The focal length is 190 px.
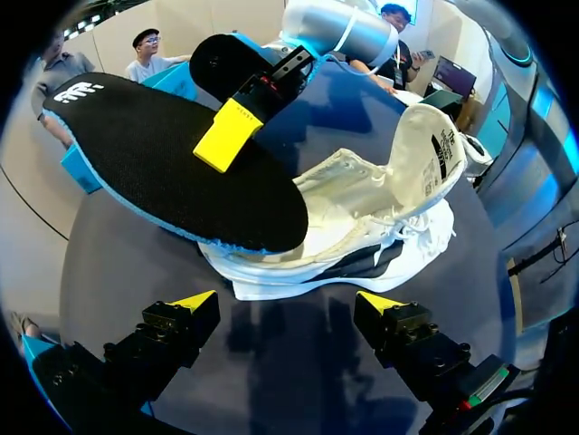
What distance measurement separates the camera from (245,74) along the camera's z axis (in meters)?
0.129

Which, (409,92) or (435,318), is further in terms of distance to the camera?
(409,92)

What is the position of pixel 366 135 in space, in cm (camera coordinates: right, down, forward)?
(15.8, -17.2, 33.2)

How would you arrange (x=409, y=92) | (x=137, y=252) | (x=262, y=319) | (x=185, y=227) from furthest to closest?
1. (x=409, y=92)
2. (x=137, y=252)
3. (x=262, y=319)
4. (x=185, y=227)

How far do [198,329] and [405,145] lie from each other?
17.2 centimetres

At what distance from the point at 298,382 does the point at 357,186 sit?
0.668 ft

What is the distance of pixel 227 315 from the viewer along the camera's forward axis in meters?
0.184

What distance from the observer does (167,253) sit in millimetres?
221

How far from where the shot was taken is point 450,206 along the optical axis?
24.6cm

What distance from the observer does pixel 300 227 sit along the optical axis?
0.384 ft

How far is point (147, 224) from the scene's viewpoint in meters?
0.245

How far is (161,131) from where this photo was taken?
7.2cm

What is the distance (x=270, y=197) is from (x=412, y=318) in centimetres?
9.7

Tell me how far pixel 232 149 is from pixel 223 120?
0.69 inches

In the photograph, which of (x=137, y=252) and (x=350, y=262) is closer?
(x=350, y=262)

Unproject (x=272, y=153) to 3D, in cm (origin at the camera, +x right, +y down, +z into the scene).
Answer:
(-2.5, -11.4, 30.5)

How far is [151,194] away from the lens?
0.061 meters

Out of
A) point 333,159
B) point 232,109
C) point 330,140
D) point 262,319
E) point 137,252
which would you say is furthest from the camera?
point 330,140

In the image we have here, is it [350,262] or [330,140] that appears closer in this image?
[350,262]

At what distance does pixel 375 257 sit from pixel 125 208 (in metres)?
0.400

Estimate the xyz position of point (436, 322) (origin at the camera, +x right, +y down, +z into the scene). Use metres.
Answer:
(0.188, 0.127, 0.162)

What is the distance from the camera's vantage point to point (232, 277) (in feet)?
0.482
